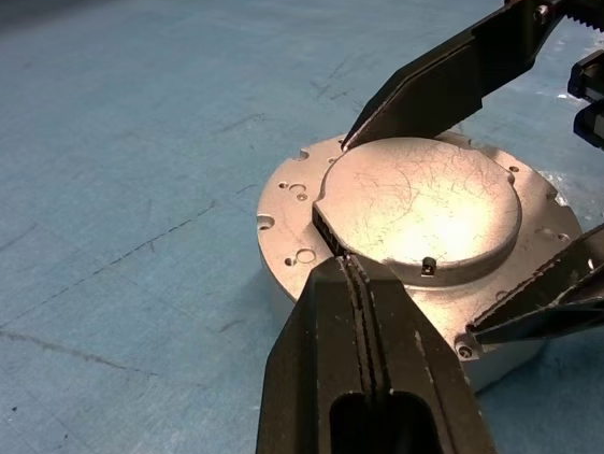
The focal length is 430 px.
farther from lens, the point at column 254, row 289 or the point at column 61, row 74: The point at column 61, row 74
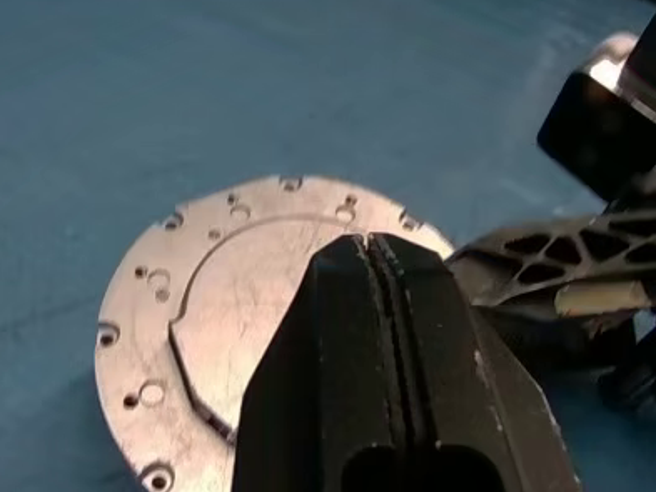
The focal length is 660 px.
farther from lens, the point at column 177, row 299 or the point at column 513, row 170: The point at column 513, row 170
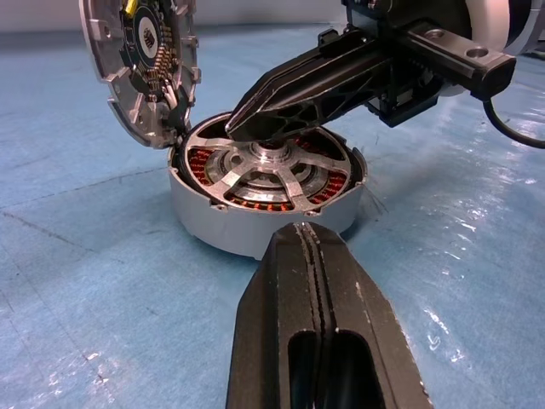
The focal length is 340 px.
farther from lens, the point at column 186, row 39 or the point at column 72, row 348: The point at column 186, row 39
